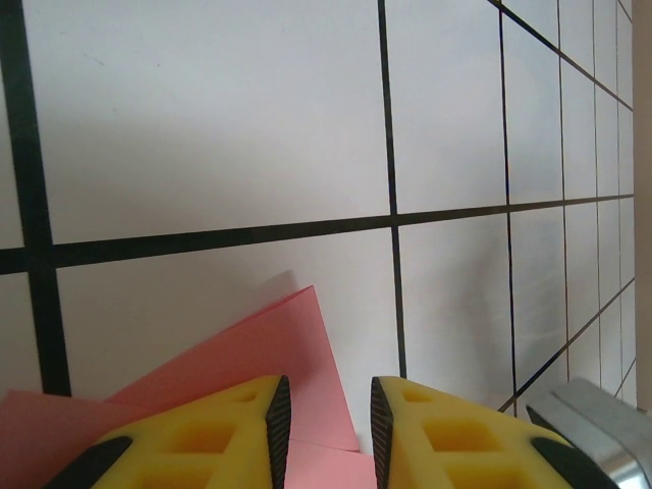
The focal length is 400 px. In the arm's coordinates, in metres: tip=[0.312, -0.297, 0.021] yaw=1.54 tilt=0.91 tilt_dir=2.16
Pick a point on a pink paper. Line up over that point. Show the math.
Pink paper: at (283, 338)
Going straight down, the gripper lands at: (289, 380)
Error right in the image ~ -0.002 m
Error up in the image ~ 0.012 m
Image right, in the arm's axes = (cos(yaw), sin(yaw)) = (cos(1.54), sin(1.54)) = (0.031, 1.000)
Image up, in the arm's axes = (-sin(yaw), cos(yaw)) = (-1.000, 0.031)
Move = error right * image right + error up * image up = -0.002 * (0.031, 1.000) + 0.012 * (-1.000, 0.031) = (-0.012, -0.002) m
New position = tip + move = (0.312, -0.297) + (-0.012, -0.002) = (0.300, -0.299) m
Distance to move = sqrt((-0.012)**2 + (-0.002)**2) = 0.012 m
Already lined up (within 0.02 m)? 0.012 < 0.02, so yes
